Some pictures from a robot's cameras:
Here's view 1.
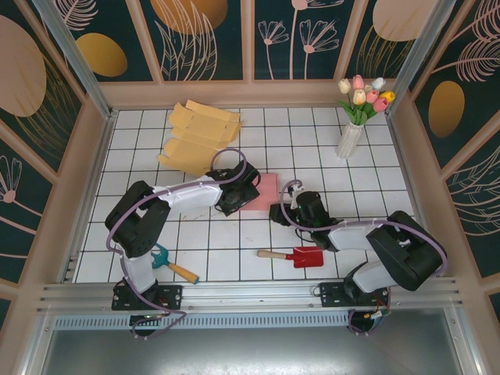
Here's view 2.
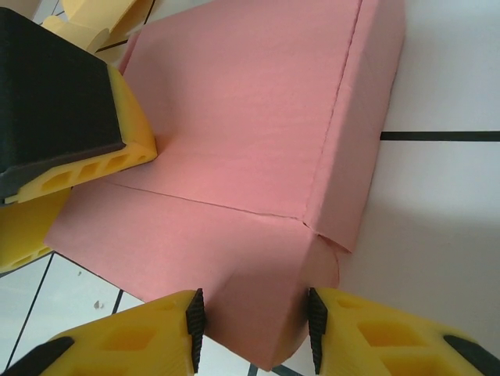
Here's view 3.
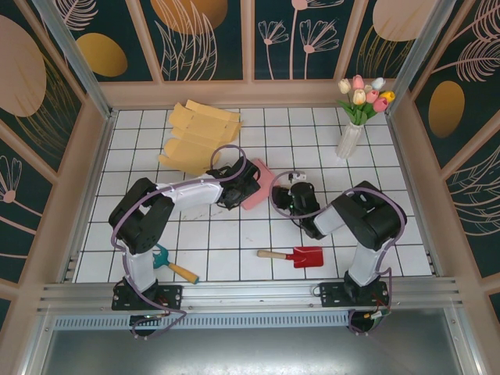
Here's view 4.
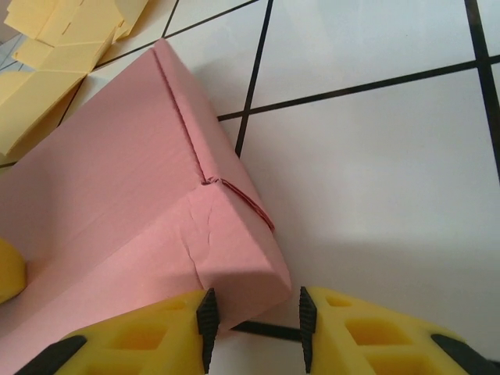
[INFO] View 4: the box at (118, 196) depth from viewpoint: 11cm
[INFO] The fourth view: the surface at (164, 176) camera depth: 10cm
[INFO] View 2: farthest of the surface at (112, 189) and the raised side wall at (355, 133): the surface at (112, 189)
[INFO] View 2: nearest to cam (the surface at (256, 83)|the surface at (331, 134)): the surface at (331, 134)
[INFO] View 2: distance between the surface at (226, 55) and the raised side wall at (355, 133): 7cm
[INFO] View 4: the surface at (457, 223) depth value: 9cm
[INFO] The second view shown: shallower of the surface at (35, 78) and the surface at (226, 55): the surface at (35, 78)
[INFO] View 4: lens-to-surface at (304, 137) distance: 13cm
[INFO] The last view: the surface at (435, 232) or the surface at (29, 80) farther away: the surface at (29, 80)
